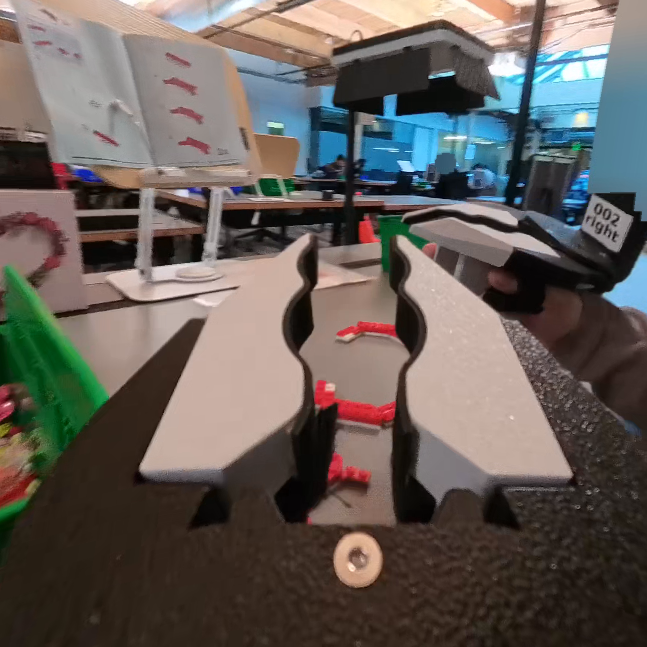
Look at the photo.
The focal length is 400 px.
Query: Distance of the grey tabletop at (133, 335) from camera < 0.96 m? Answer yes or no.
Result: Yes
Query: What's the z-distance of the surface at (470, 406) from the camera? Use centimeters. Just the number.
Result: 7
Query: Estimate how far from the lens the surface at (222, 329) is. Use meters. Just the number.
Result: 0.09
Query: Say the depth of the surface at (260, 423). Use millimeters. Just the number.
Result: 74
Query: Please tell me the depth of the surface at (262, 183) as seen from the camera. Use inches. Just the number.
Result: 87
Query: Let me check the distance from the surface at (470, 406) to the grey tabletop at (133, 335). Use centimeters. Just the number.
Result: 44
